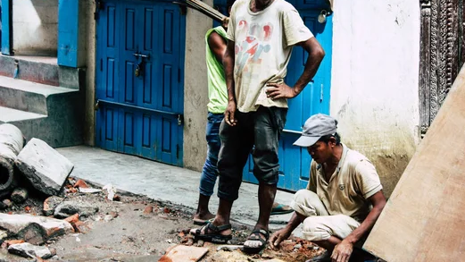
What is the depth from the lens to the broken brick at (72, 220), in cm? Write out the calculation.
Edges: (64, 219), (79, 219)
Actual size across the view ~ 13.3 cm
Size in pixels = 79 - 64 = 15 px
Focal length ~ 880 px
Distance from the camera = focal length * actual size / size in pixels = 880 * 13.3 / 15 = 780.3 cm
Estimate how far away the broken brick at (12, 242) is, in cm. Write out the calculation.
Edges: (3, 244), (22, 239)
Actual size across the view ~ 15.1 cm
Size in pixels = sqrt((22 - 3)**2 + (244 - 239)**2) = 20 px
Distance from the camera = focal length * actual size / size in pixels = 880 * 15.1 / 20 = 664.4 cm
